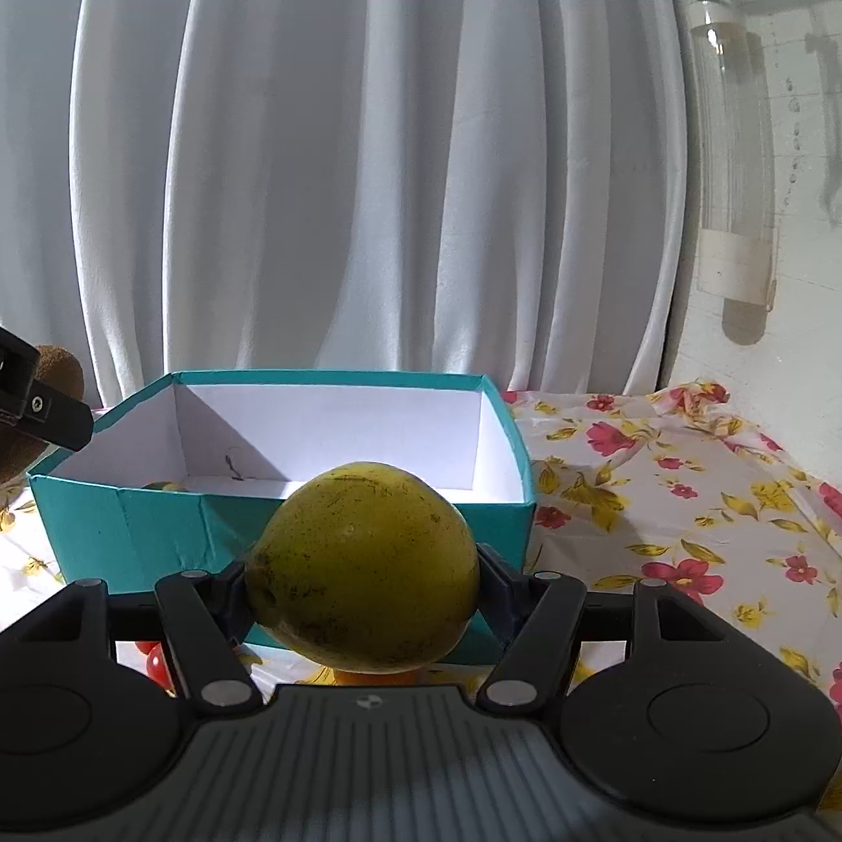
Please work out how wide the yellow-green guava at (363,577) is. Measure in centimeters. 5.0 cm
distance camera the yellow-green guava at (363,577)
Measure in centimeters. 9.4 cm
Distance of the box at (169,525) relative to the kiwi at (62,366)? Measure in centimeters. 10.2 cm
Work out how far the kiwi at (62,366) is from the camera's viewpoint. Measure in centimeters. 15.6 cm
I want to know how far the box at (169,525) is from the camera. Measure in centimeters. 22.7 cm
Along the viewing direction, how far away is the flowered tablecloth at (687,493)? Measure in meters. 0.408 m
